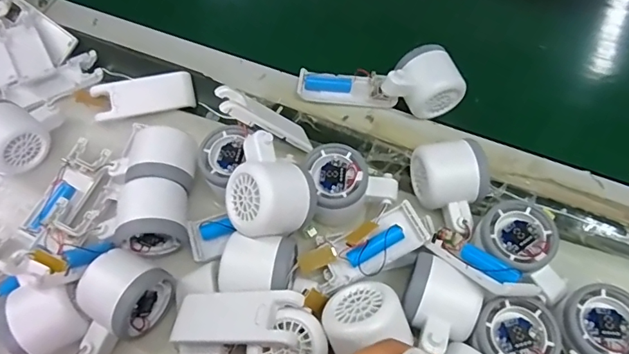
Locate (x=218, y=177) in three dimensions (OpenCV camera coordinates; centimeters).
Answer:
(-8.2, 0.1, 40.3)

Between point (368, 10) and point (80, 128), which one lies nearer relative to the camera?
point (80, 128)

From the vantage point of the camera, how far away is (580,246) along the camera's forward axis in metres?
0.421

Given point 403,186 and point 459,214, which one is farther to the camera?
point 403,186

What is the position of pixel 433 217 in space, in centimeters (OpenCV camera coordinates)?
(10.7, 3.7, 42.5)

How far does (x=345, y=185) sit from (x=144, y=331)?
0.204 meters

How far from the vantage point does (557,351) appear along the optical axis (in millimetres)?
335

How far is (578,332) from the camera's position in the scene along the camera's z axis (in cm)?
33.9

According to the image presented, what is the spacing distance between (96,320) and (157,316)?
46 millimetres

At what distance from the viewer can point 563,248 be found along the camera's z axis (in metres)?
0.421

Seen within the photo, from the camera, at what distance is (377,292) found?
347 millimetres

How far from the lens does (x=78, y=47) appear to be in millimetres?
533

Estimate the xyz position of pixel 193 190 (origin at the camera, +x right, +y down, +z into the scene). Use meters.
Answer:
(-0.116, 0.013, 0.449)

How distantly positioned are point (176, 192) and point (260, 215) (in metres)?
0.105

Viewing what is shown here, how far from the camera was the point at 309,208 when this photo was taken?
37.8cm

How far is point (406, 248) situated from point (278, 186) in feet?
0.400

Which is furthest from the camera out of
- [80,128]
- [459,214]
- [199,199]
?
[80,128]

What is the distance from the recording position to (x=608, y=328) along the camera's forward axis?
340mm

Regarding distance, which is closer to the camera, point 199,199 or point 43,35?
point 199,199

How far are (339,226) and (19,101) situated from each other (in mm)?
382

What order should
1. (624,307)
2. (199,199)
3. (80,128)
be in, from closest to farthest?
1. (624,307)
2. (199,199)
3. (80,128)

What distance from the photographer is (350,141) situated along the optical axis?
480 mm

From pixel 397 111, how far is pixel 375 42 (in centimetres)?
39.9
